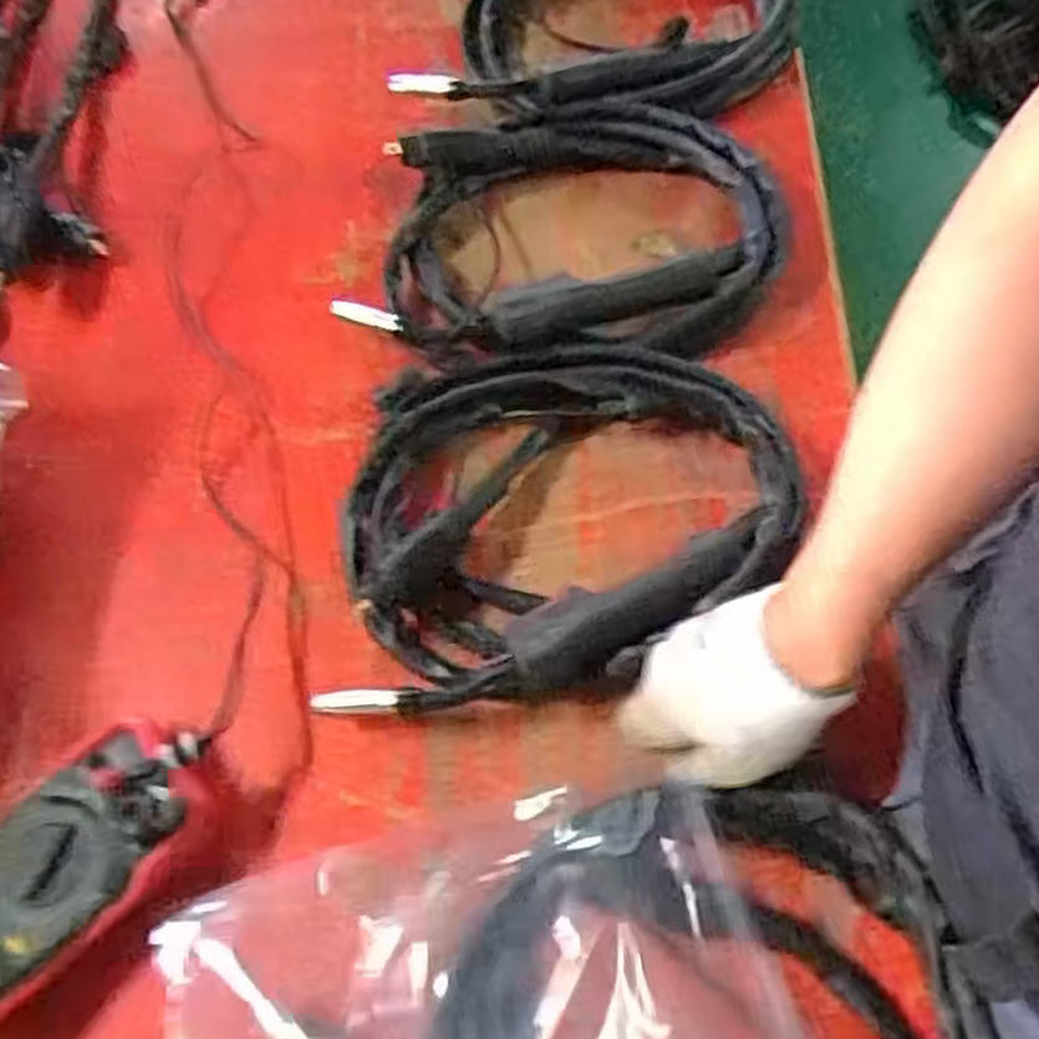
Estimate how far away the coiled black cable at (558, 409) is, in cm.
65.3
